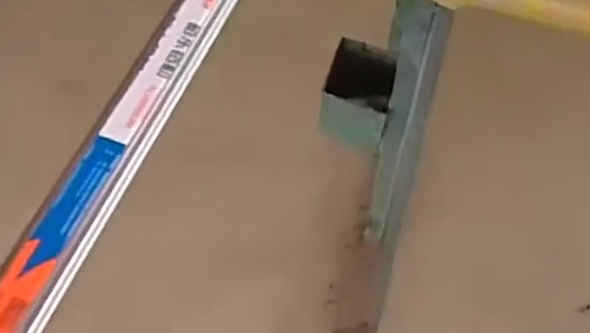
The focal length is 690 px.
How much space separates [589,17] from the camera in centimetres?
66.8

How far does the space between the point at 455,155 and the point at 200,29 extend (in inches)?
41.19

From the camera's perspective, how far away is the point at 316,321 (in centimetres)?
139.2

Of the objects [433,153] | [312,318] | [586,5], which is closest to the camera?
[586,5]

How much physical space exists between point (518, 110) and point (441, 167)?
21.3cm

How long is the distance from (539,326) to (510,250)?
17.2cm

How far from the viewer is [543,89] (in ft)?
4.707

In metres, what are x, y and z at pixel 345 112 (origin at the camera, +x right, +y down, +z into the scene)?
(0.075, -0.080, 1.019)

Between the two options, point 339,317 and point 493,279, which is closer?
point 339,317

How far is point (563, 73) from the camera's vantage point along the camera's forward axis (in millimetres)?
1395

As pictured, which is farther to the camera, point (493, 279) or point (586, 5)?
point (493, 279)

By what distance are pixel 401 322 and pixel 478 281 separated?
237 millimetres

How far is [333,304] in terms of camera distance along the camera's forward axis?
4.597 ft

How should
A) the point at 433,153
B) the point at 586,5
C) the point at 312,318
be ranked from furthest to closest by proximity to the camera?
the point at 433,153 → the point at 312,318 → the point at 586,5

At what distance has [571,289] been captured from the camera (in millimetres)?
1467

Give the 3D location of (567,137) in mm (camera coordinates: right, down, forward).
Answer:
(585, -62, 1441)

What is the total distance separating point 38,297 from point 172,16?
25.2cm

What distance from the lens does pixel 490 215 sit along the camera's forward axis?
154.9 cm

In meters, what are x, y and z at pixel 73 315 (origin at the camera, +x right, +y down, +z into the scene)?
(-0.375, 0.252, 1.222)

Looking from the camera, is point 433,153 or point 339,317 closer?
point 339,317

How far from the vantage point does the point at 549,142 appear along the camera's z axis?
1.465m

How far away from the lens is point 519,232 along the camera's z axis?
5.019ft

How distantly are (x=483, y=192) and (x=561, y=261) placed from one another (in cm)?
22.5
